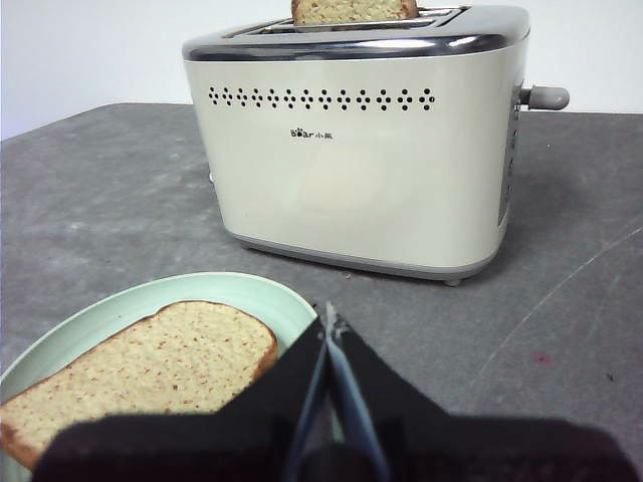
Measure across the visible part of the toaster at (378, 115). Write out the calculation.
Actual span ≈ 18.0 cm
Endpoints: (371, 21), (391, 272)
Span in the image = √((391 - 371)² + (272 - 21)²) = 252 px
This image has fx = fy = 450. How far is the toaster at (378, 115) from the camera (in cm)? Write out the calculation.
Distance from the camera = focal length · actual span / span in the image = 450 · 18.0 / 252 = 32.1 cm
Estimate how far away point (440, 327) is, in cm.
31.1
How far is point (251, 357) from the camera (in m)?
0.276
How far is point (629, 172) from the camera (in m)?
0.480
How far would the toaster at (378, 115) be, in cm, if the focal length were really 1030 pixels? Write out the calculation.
Distance from the camera = focal length · actual span / span in the image = 1030 · 18.0 / 252 = 73.6 cm
